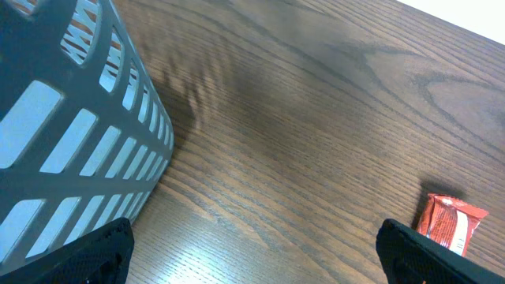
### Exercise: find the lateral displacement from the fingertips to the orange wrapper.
7.5 in right.

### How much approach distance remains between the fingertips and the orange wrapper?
Roughly 4.6 in.

